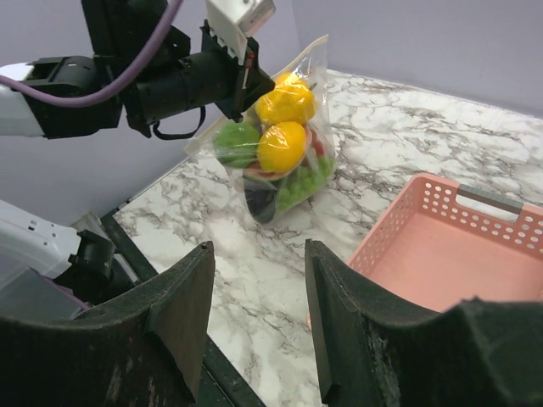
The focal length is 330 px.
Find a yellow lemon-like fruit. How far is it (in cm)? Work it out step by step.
Location: (282, 146)
Endpoints: (281, 122), (281, 172)
Apparent span = 172 - 122 = 50 px
Real span ≈ 7.3 cm
Distance from the camera = focal length * real span / apparent span = 330 * 7.3 / 50 = 48.2 cm
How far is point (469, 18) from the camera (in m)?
0.622
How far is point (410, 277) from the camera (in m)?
0.488
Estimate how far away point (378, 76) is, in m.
0.865
